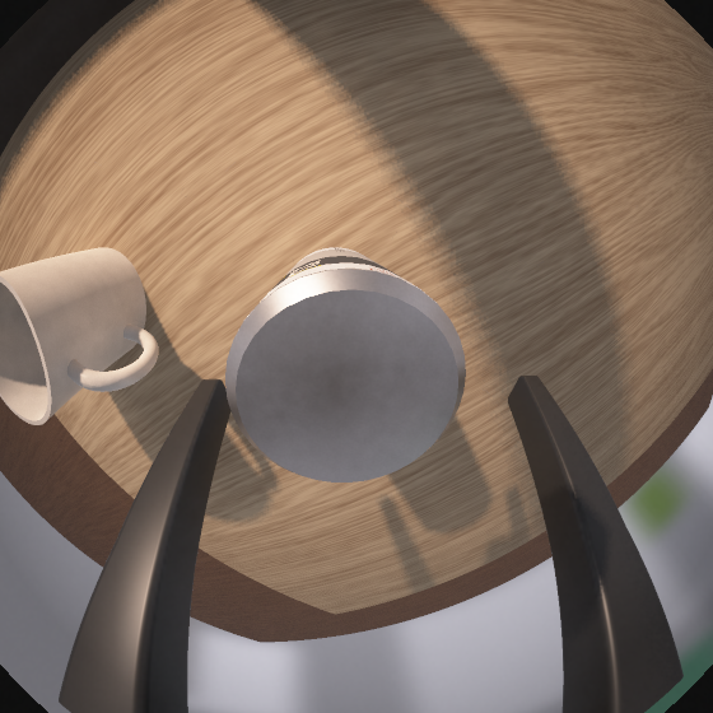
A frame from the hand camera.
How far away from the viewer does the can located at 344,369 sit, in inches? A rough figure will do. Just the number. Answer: 3
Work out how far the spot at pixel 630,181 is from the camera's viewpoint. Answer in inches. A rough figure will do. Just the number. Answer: 6
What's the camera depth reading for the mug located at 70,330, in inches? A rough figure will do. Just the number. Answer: 4
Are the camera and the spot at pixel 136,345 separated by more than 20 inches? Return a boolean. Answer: False
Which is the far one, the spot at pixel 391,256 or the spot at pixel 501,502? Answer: spot at pixel 501,502
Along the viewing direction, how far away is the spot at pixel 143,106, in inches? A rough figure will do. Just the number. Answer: 4
